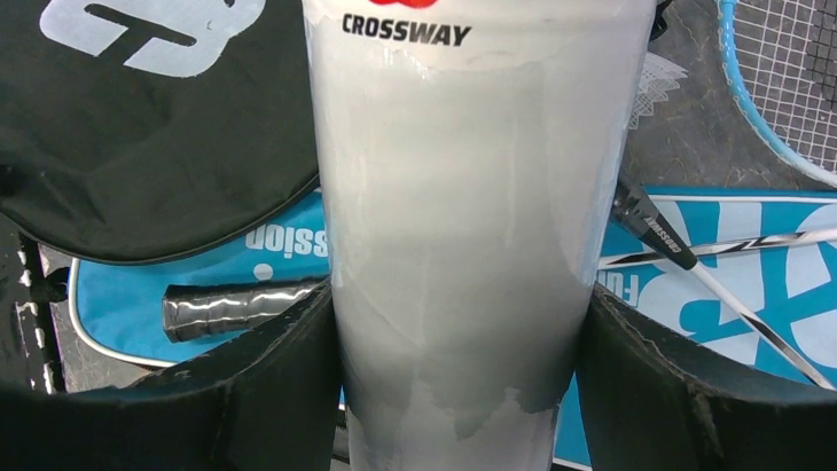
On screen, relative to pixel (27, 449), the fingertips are higher.
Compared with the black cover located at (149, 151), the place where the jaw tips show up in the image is lower.
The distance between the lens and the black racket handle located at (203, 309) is 25 cm.
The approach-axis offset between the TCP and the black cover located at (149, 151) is 10 cm.
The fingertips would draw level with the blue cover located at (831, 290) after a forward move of 8 cm.
